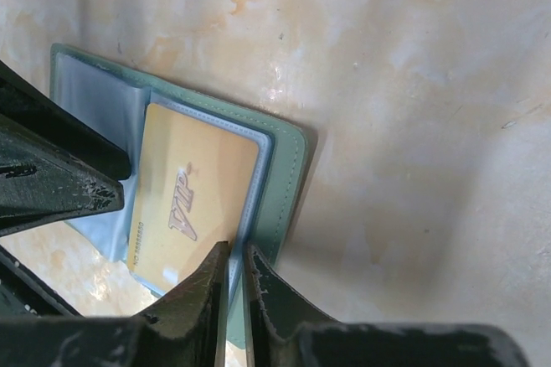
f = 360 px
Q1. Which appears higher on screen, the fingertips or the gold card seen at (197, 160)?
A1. the gold card seen at (197, 160)

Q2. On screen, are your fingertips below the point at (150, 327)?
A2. no

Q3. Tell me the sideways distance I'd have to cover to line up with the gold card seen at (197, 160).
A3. 0.6 in to the left

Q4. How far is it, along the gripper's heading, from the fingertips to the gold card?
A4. 1.1 in

